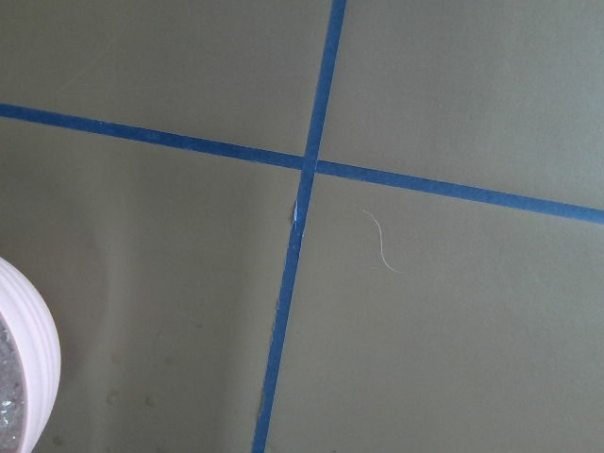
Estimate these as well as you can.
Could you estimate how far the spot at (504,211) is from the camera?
33.4 cm
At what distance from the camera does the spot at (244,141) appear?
33.3 cm
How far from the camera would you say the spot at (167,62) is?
33.0 cm
